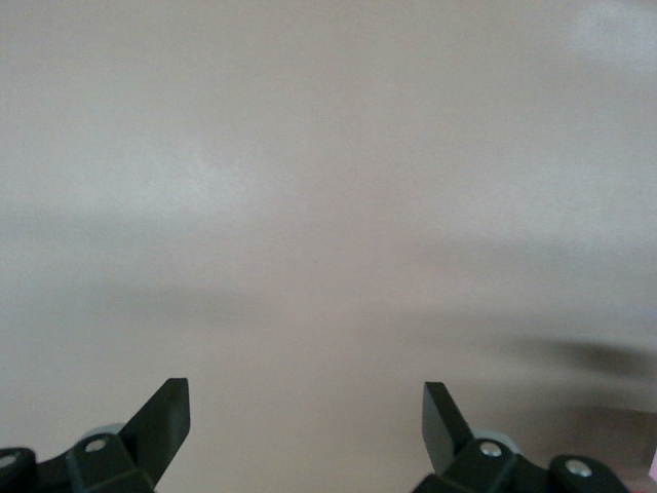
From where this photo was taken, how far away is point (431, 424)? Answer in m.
0.137 metres
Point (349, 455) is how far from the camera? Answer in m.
0.441 metres
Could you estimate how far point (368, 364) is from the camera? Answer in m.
0.429 metres
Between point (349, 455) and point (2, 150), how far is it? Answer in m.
0.508 metres
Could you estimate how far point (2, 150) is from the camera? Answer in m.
0.431 metres
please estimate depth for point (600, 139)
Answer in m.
0.393 metres
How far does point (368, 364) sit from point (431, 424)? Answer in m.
0.299 metres
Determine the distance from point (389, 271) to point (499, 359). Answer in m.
0.150 metres
